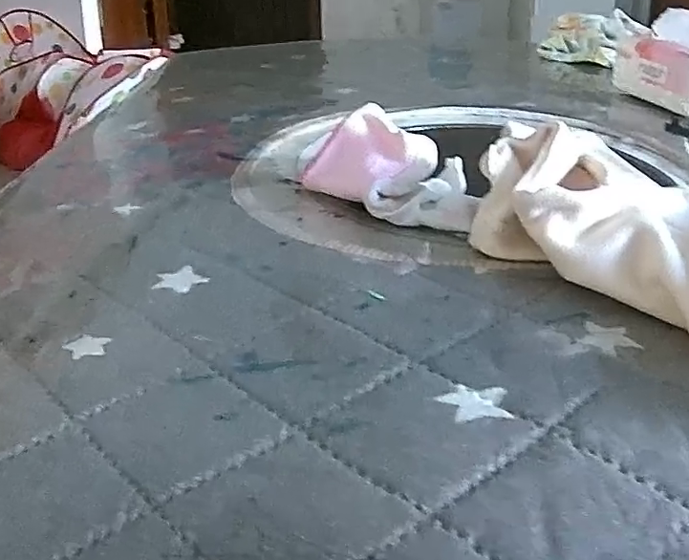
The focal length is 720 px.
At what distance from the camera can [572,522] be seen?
0.176 metres

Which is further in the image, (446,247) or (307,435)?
(446,247)

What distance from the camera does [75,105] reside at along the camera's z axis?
280.7 centimetres

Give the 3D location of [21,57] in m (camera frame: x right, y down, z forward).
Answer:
(-1.645, -1.231, 3.303)

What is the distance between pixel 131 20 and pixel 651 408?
398.9cm

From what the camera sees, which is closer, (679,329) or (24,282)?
(679,329)

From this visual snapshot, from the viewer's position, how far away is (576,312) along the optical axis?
0.277 meters

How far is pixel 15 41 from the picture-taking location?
3.274m

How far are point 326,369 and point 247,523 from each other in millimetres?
76

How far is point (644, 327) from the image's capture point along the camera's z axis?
26.6 centimetres

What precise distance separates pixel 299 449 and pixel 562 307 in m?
0.132

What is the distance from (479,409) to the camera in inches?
8.73

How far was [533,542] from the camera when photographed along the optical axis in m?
0.171

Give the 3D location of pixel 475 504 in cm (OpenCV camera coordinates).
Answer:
(3.6, 6.0, 18.4)

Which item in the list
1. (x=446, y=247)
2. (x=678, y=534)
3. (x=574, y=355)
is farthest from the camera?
(x=446, y=247)

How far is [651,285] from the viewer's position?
10.39 inches

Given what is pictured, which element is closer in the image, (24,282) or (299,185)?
(24,282)

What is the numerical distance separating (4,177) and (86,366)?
3.051m

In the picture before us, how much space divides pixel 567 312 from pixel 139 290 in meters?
0.184

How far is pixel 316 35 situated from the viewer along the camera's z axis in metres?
4.350

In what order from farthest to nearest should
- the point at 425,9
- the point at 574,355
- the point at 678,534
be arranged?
the point at 425,9
the point at 574,355
the point at 678,534

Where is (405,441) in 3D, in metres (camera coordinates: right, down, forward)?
(0.018, 0.049, 0.210)

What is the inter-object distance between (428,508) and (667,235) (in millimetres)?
164
